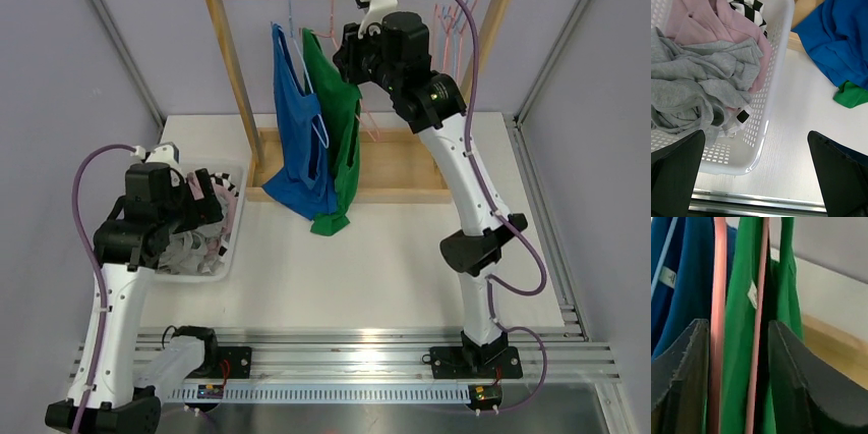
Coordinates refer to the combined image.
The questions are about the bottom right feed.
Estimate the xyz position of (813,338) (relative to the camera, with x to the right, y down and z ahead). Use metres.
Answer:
(0.078, 0.017, 0.600)

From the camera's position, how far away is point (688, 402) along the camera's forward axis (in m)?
0.10

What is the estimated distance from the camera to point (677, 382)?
90 millimetres

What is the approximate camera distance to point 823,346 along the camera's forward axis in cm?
60.6

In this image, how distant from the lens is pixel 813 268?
678 mm

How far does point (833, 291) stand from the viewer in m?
0.66

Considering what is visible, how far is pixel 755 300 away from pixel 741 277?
0.03 meters

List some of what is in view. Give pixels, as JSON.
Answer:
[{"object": "pink hanger", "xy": [715, 282]}]

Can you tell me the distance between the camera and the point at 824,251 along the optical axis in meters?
0.64

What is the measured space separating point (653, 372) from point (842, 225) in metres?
0.51

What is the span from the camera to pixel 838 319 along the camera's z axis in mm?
636

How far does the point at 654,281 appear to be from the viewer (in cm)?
26.5

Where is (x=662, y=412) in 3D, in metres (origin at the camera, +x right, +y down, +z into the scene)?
(-0.017, 0.015, 0.073)
